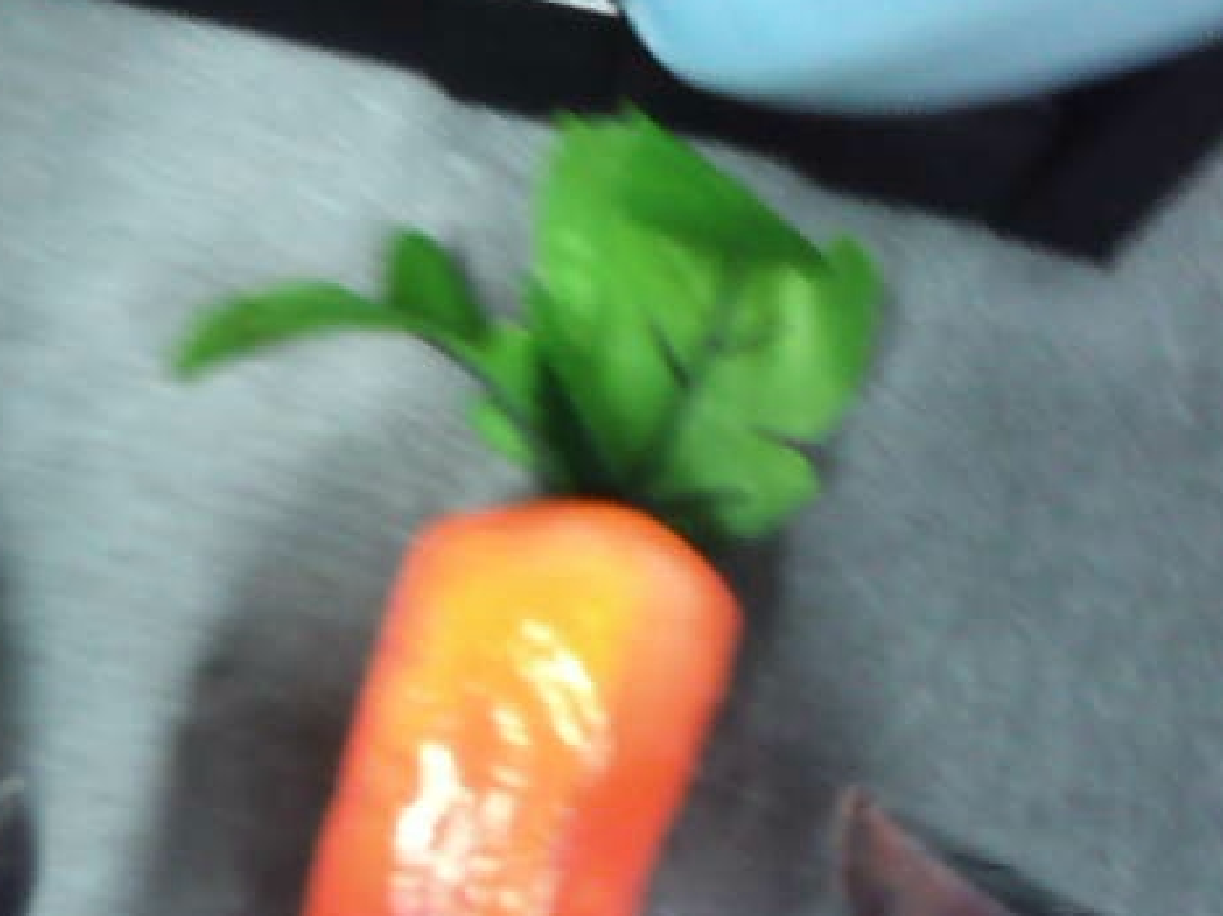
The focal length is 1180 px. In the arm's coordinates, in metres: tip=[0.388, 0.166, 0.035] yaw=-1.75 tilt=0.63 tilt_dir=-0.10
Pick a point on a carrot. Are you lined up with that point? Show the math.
Carrot: pixel (499, 809)
Where the gripper would land, going straight down: (442, 823)
Offset right in the picture ≈ 0.007 m
Offset up in the picture ≈ 0.000 m
Picture right, in the arm's axes = (cos(yaw), sin(yaw)) = (cos(-1.75), sin(-1.75)) = (-0.178, -0.984)
Picture up, in the arm's axes = (-sin(yaw), cos(yaw)) = (0.984, -0.178)
Move = offset right · picture right + offset up · picture up = 0.007 · (-0.178, -0.984) + 0.000 · (0.984, -0.178) = (-0.001, -0.007) m
Target = tip + move = (0.388, 0.166) + (-0.001, -0.007) = (0.387, 0.159) m
Length of the move = √((-0.001)² + (-0.007)²) = 0.007 m
Lined up (within 0.02 m)? 0.007 < 0.02, so yes
